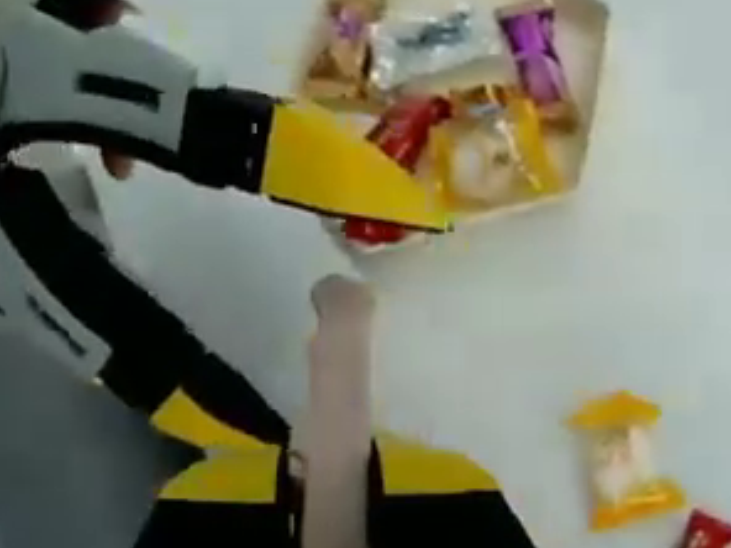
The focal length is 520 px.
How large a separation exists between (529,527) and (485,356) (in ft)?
0.322

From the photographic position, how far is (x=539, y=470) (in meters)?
0.251

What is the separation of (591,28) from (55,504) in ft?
1.449

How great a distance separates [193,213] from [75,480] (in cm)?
21.2

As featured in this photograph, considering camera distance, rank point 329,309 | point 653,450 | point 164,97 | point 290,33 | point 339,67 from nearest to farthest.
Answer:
point 164,97
point 329,309
point 653,450
point 339,67
point 290,33

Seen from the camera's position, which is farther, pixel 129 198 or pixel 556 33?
pixel 129 198

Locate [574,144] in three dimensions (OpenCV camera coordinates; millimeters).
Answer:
(114, -67, 261)

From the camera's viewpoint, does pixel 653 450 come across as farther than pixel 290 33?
No

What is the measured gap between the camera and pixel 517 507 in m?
0.252

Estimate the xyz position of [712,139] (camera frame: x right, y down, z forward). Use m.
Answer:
(0.198, -0.070, 0.243)

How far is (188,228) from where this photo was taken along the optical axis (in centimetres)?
37.2

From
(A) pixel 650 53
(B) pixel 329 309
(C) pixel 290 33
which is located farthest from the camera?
(C) pixel 290 33

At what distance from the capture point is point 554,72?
0.865ft

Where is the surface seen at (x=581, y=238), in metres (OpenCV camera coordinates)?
(0.117, -0.017, 0.266)

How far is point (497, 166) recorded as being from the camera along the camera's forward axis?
25.9 cm

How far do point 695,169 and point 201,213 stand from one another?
329mm

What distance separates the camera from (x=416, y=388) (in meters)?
0.286

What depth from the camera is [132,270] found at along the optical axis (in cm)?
38.9

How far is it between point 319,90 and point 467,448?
237 mm

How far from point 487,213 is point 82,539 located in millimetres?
312

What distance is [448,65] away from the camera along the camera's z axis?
0.292 meters

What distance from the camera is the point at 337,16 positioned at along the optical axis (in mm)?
322

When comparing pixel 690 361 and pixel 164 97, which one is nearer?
pixel 164 97
